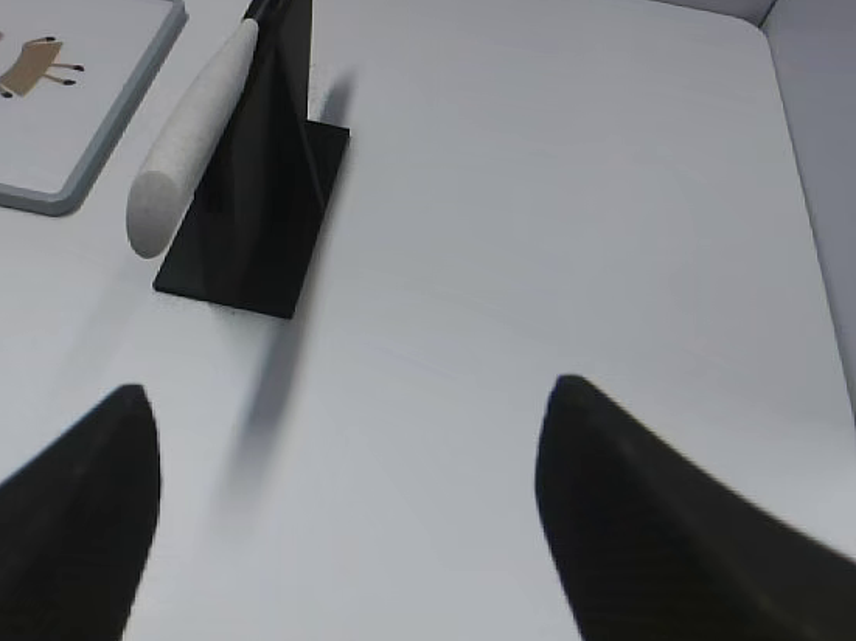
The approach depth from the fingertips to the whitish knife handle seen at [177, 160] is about 168 millimeters.
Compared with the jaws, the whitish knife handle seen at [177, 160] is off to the left.
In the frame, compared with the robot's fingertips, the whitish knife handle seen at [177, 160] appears higher.
